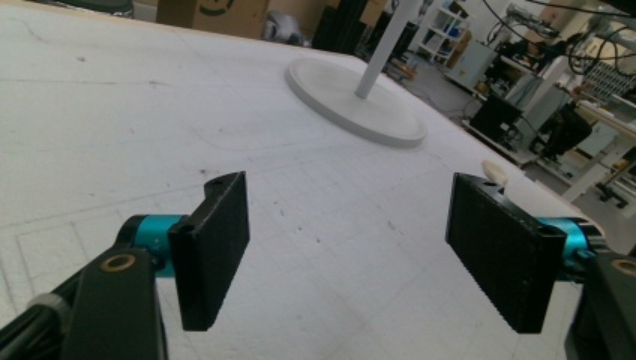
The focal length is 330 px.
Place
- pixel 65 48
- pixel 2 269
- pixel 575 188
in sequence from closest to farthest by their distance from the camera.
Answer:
pixel 2 269, pixel 65 48, pixel 575 188

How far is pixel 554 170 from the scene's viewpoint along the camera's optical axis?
10.375 feet

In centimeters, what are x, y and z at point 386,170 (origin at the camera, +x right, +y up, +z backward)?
(6.9, 1.0, -33.1)

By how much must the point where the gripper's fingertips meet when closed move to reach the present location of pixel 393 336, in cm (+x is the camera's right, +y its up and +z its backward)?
(3.2, -7.8, -6.4)

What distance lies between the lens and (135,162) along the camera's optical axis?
19.8 cm

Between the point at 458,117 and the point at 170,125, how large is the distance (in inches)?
124.92

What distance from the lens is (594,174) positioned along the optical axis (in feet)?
8.284

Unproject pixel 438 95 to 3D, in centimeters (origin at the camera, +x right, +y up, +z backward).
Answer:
(127.0, 89.1, -343.1)

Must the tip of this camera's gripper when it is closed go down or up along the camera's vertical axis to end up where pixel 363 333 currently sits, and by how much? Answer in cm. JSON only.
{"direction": "down", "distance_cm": 7.4}

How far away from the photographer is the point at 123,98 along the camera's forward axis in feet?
0.800

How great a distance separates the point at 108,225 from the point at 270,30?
2.437 m

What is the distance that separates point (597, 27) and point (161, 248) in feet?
11.491

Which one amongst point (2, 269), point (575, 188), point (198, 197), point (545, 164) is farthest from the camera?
point (545, 164)

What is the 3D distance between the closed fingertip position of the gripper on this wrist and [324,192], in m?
0.142

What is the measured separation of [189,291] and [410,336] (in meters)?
0.153

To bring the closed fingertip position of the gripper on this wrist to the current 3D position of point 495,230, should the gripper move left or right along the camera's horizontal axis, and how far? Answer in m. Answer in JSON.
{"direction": "right", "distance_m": 0.034}

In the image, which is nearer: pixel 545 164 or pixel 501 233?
pixel 501 233

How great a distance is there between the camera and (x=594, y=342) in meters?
0.062

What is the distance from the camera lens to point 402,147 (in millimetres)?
394

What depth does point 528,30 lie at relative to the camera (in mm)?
3848

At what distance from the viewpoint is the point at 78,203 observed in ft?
0.531

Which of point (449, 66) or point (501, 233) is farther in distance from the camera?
point (449, 66)

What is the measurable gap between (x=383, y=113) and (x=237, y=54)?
0.662ft

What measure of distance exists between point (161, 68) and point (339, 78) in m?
0.247

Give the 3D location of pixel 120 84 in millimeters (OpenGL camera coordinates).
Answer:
(-156, 75, -256)

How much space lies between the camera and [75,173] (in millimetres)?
175
